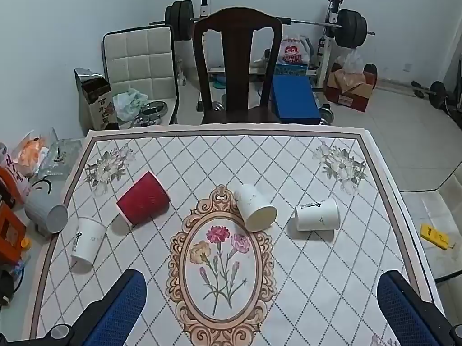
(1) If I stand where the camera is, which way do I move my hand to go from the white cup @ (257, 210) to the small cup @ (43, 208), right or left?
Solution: Left.
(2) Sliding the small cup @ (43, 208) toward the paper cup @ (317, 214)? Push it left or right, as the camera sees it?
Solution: Right.
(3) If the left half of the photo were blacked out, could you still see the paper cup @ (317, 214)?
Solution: Yes.
